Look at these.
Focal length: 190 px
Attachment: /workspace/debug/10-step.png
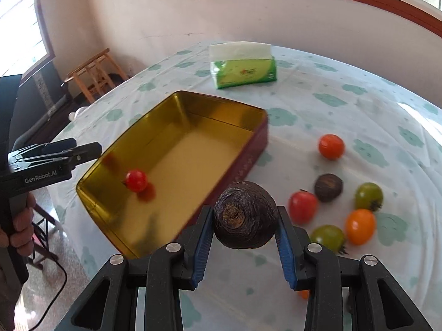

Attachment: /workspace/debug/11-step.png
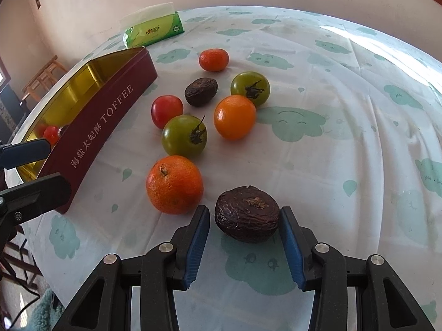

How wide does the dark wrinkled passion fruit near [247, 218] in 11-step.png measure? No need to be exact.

That'd be about 4cm.

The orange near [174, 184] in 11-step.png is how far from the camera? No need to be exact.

Depth: 11cm.

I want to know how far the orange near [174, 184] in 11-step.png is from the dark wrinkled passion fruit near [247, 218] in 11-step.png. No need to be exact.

Around 5cm, point to point.

